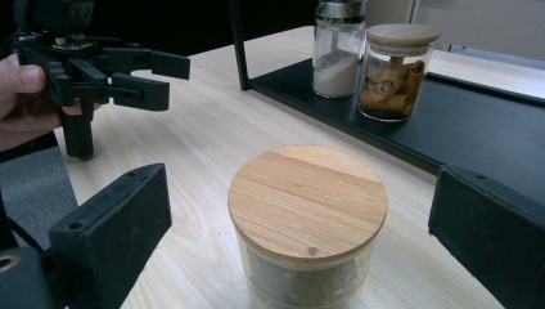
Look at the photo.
Input: If a person looks straight into the lens, is the wooden lid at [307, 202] on their right side relative to the cinnamon-stick jar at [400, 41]?
Output: yes
Input: For a person standing opposite the camera and facing it, which side of the wooden lid is the cinnamon-stick jar on from their point of view, right or left?
Output: left
Input: To get the wooden lid sharp after focusing on the cinnamon-stick jar, would the focus have to move farther out?
Output: no
Input: Reading the photo as a north-up map, which of the wooden lid or the cinnamon-stick jar would you reach first when walking in from its northern edge?
Output: the cinnamon-stick jar
Input: Pulled directly away from the camera, would the wooden lid lead the way ahead of the cinnamon-stick jar?
Output: no
